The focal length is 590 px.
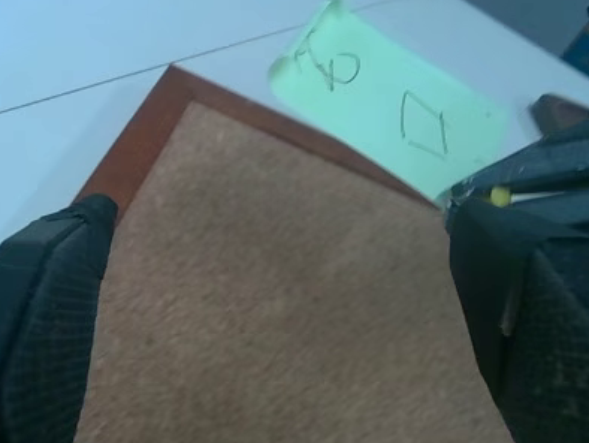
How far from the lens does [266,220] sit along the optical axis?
23.7 cm

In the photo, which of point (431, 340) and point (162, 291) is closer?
point (162, 291)

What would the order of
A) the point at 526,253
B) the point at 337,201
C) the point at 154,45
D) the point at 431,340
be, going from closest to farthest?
the point at 526,253 < the point at 431,340 < the point at 337,201 < the point at 154,45

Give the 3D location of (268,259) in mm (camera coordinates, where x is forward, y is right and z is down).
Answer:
(223, -10, 14)

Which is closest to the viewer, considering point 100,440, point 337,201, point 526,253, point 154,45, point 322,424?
point 526,253

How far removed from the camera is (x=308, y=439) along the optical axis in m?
0.18

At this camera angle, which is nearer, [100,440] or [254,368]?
[100,440]

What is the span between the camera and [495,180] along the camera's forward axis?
0.446ft

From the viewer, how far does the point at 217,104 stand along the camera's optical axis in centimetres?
27.6

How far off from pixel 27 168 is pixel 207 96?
0.310ft

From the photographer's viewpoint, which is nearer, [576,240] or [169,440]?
[576,240]

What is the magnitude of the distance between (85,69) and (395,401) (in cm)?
20.0

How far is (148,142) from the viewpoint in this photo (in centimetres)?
23.8

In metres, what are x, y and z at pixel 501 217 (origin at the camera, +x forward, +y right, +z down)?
(0.091, 0.030, -0.001)

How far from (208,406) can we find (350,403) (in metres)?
0.05

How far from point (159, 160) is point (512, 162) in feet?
0.47

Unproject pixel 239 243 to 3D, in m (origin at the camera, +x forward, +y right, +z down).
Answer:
(0.222, -0.021, 0.008)

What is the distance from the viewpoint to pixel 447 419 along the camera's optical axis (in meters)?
0.20

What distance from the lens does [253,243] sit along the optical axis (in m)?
0.23

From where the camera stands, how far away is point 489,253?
8.7 cm

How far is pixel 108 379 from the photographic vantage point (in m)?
0.17

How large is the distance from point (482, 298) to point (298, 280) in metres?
0.13

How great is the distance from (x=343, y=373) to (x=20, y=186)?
13.3cm
